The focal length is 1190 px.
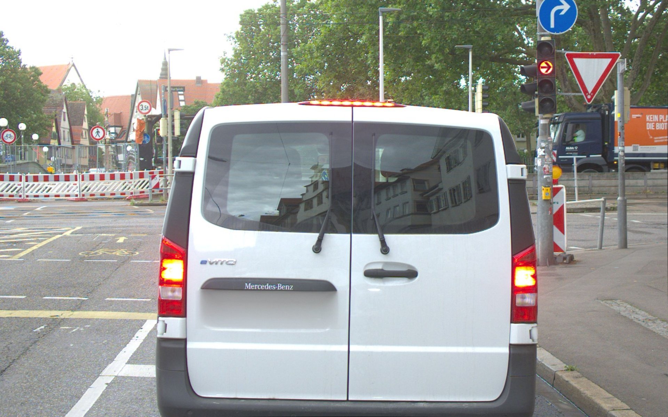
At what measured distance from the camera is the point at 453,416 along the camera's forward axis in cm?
543

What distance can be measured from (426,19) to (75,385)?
116 ft

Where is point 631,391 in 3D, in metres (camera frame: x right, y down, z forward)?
(2.01, 1.25, 7.99)

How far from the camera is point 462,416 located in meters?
5.43

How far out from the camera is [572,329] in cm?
1097

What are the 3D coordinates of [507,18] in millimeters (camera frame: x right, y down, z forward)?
(6220, -6535, 42187)

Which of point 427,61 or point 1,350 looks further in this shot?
point 427,61

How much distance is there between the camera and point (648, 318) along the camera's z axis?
12.1m

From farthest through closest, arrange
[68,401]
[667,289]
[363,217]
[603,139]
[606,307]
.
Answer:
[603,139], [667,289], [606,307], [68,401], [363,217]

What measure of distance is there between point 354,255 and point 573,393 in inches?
131

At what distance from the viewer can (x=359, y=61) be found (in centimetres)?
4797

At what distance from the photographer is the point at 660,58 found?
51037mm

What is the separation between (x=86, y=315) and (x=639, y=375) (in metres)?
5.77

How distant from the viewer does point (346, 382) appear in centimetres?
542

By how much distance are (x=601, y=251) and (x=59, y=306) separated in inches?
434

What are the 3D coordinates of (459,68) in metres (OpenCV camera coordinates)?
(5.28, -5.58, 49.46)

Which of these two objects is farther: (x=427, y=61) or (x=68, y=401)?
(x=427, y=61)

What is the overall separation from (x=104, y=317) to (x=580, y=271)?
7523 millimetres

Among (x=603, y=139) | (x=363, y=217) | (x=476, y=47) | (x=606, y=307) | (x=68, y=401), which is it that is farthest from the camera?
(x=476, y=47)

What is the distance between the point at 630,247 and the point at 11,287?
10.9 m

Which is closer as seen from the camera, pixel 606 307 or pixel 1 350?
pixel 1 350

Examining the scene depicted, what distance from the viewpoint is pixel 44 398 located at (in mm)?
8049

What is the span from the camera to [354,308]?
5.47 m
